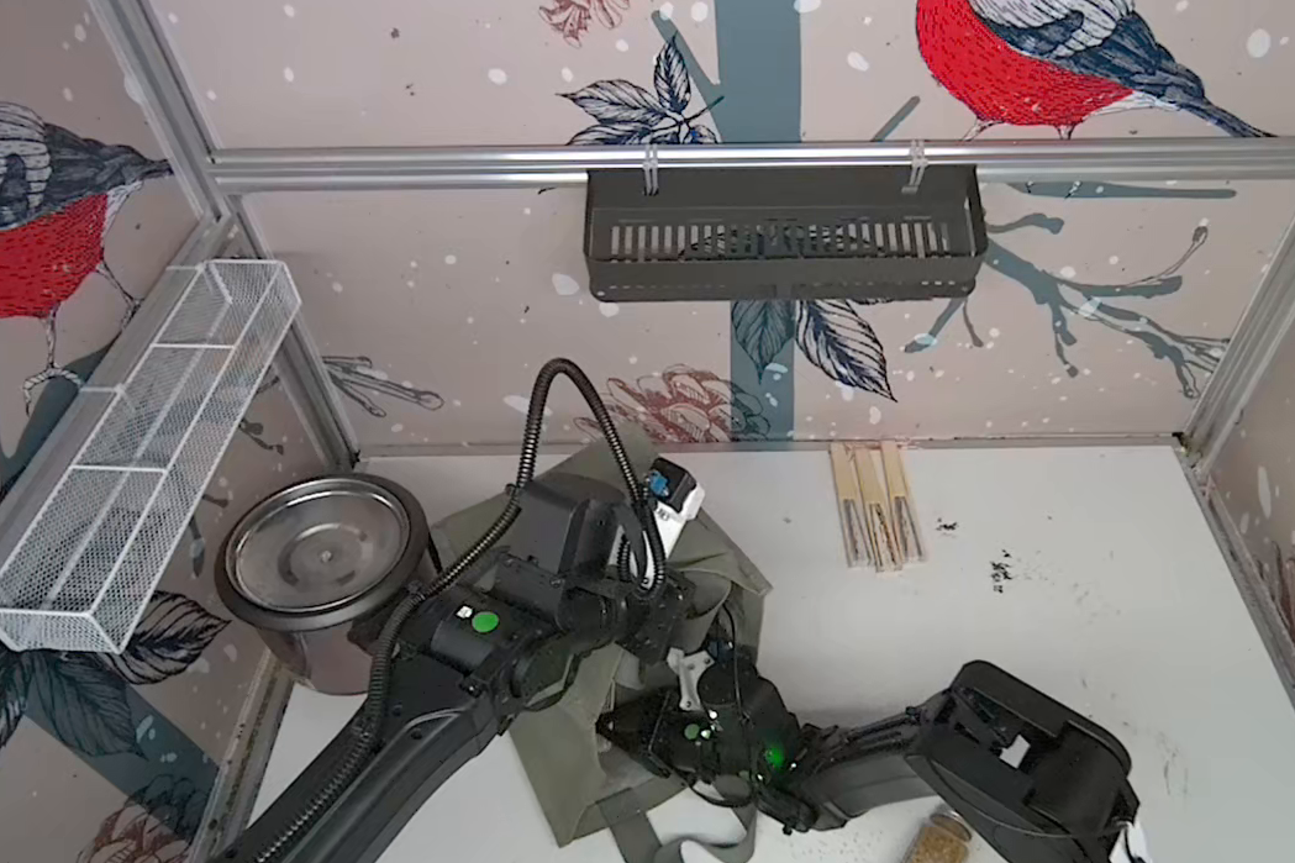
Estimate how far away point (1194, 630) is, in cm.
104.0
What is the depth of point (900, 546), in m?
1.115
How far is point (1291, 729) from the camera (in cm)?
96.5
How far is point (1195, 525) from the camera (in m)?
1.156
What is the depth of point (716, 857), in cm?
87.2
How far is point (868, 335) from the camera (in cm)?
115.4
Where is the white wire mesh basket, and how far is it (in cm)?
(173, 404), 84.5 cm
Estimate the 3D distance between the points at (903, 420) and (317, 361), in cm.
78.2
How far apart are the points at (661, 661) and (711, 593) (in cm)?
9.5
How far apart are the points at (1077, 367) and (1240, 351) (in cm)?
19.3
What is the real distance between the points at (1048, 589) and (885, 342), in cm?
37.1
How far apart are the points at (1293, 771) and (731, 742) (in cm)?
60.4
